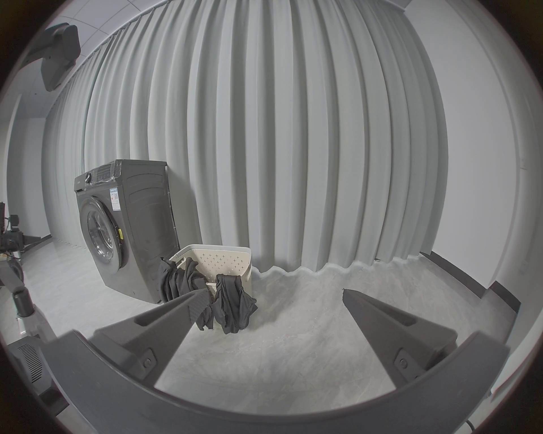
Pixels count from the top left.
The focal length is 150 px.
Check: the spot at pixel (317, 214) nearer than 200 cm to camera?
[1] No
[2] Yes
2
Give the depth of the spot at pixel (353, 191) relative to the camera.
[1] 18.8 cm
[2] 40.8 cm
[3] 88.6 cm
3
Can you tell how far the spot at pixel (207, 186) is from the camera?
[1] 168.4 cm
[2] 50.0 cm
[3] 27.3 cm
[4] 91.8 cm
4
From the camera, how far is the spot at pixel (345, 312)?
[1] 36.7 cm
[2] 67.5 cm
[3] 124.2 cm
2
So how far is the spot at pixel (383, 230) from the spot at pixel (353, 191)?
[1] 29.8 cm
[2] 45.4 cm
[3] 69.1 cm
2
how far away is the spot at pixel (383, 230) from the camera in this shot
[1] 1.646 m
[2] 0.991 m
2
